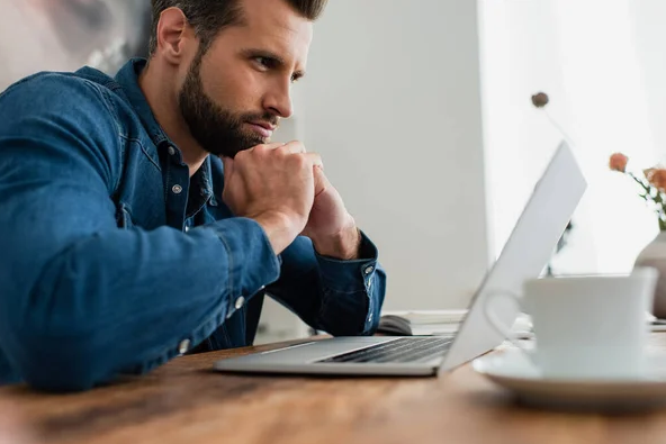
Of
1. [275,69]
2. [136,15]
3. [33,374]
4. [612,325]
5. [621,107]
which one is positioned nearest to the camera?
[612,325]

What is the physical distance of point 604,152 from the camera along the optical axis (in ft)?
7.54

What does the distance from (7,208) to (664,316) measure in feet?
4.11

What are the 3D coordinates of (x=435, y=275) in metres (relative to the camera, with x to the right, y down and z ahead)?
(0.35, 0.18, 2.36)

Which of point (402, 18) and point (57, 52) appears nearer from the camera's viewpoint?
point (57, 52)

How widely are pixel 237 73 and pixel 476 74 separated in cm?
129

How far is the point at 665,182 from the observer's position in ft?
5.01

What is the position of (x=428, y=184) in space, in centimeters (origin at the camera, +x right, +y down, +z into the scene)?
(33, -13, 239)

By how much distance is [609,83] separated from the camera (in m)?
2.33

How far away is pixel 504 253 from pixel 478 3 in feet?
6.75

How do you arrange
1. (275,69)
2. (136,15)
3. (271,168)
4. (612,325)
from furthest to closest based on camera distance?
(136,15) > (275,69) > (271,168) > (612,325)

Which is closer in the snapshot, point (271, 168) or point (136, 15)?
point (271, 168)

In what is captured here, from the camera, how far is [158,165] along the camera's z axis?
1.05 m

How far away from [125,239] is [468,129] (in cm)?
190

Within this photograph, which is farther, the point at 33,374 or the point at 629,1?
the point at 629,1

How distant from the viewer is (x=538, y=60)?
7.94 feet

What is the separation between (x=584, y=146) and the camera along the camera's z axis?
2.32 meters

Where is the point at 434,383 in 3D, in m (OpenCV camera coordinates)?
(0.09, 0.14, 0.58)

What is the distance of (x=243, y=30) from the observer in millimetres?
1311

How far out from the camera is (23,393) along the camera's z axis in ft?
1.96

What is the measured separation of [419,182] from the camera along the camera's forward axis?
2.40 metres

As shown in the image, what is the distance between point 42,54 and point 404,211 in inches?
51.4

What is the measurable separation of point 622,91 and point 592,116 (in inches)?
4.9
